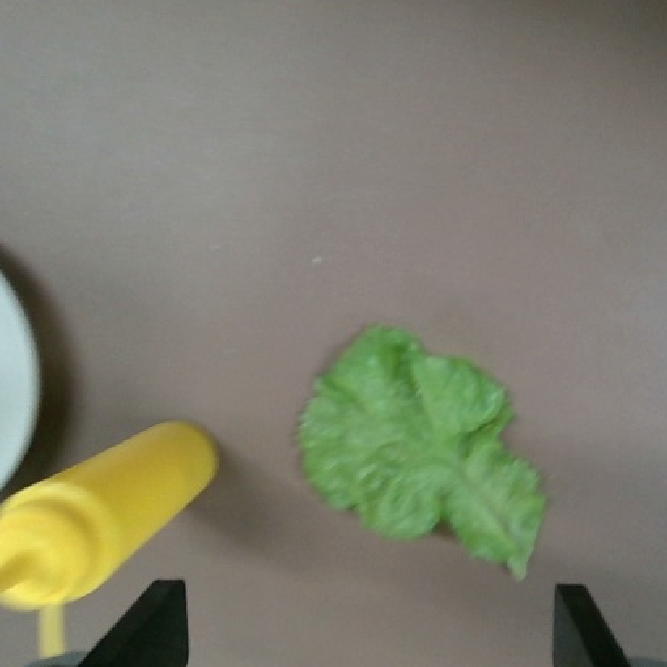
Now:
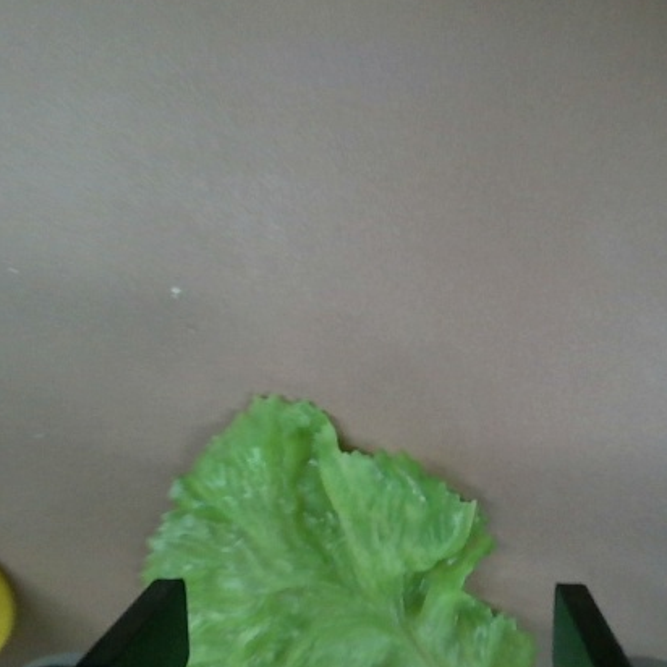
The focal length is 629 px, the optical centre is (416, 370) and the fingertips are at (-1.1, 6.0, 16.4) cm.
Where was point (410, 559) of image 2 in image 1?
[464, 424]
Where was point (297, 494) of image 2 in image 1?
[394, 385]
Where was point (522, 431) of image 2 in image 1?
[532, 346]
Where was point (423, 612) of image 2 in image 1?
[471, 456]
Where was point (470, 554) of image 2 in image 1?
[500, 421]
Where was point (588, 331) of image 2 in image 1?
[574, 285]
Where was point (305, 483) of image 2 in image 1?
[399, 378]
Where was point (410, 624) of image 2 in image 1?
[463, 464]
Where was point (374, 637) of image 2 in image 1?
[442, 470]
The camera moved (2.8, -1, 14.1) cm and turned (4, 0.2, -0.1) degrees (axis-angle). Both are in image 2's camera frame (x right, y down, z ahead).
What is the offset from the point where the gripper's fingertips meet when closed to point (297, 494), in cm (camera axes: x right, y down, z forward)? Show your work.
In image 1: (394, 385)
Lens distortion: small
With the camera's turn undone = (394, 385) rotated by (-4, -0.2, 0.1) degrees = (392, 429)
Shift in x = 392 - 297 = 95 px
Pixels from centre = 392 - 416 = -24 px
Depth = (focal length · move right - pixels from centre · move ahead) / shift = (629 · 2.8 - (-24) · 14.1) / 95 = (1761.2 - (-338.4)) / 95 = 2099.6 / 95 = 22.1 cm
Right of the camera = (x - centre x) · depth / focal length = (297 - 416) · 22.1 / 629 = -4.2 cm
Down from the camera = (y - centre y) · depth / focal length = (494 - 370) · 22.1 / 629 = 4.4 cm
Offset = (right, down, depth) - fingertips = (-4.2, 4.4, 22.1) - (-1.1, 6.0, 16.4) = (-3.1, -1.6, 5.7) cm
Would closing now pinch that exact spot? no
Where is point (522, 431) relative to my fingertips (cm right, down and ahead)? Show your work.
In image 1: (532, 346)
Lens distortion: small
With the camera's turn undone = (532, 346) rotated by (-4, -0.2, 0.1) degrees = (530, 390)
Shift in y = 390 - 431 = -41 px
Pixels from centre = 390 - 370 = 20 px
Depth = (focal length · move down - pixels from centre · move ahead) / shift = (629 · (-1) - 20 · 14.1) / (-41) = (-629 - 282) / (-41) = -911 / (-41) = 22.2 cm
Right of the camera = (x - centre x) · depth / focal length = (522 - 416) · 22.2 / 629 = 3.7 cm
Down from the camera = (y - centre y) · depth / focal length = (431 - 370) · 22.2 / 629 = 2.2 cm
Offset = (right, down, depth) - fingertips = (3.7, 2.2, 22.2) - (-1.1, 6.0, 16.4) = (4.8, -3.8, 5.8) cm
Would closing now pinch that exact spot? no
